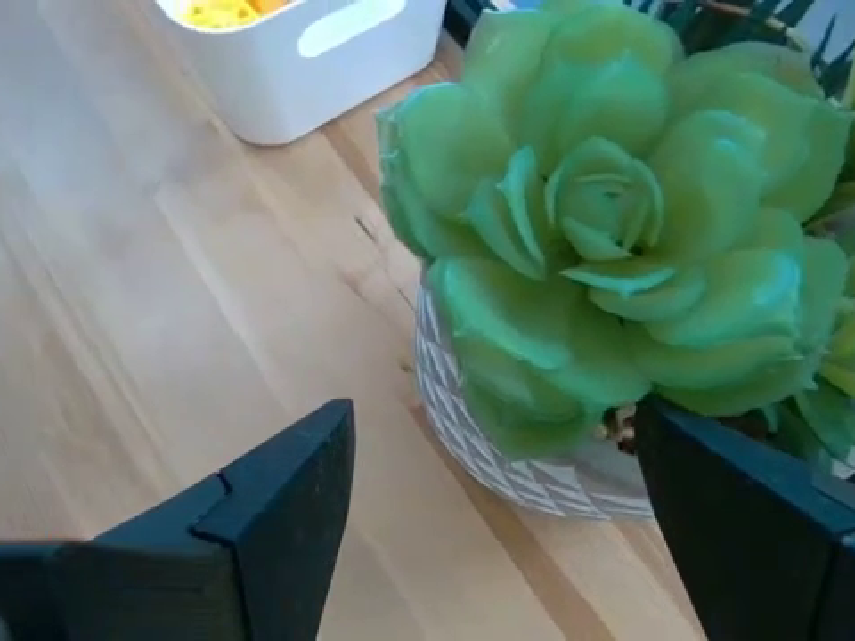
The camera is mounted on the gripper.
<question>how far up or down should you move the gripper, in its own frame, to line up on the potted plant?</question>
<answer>0.044 meters up</answer>
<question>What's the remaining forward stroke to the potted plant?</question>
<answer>Approx. 0.021 meters</answer>
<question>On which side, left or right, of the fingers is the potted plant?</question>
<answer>Right</answer>
